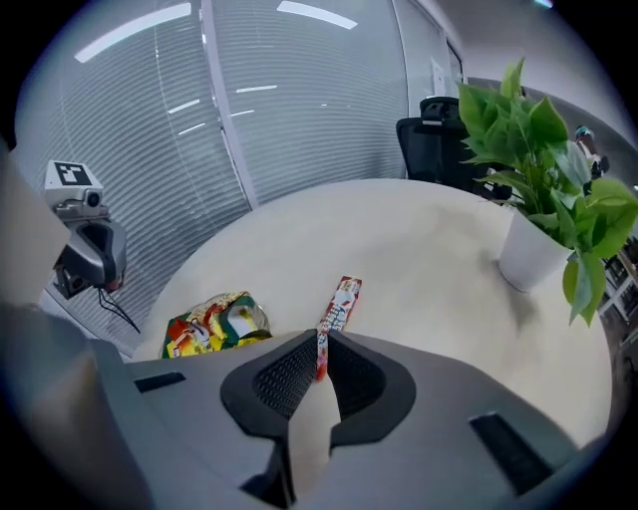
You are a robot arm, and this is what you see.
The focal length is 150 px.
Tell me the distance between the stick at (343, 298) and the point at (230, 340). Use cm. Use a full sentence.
The real-world distance between the stick at (343, 298) and the point at (230, 340) is approximately 11.9 centimeters.

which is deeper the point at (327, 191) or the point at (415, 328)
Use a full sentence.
Of the point at (327, 191) and the point at (415, 328), the more remote from the camera is the point at (327, 191).

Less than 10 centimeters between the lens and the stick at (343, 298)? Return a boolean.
false

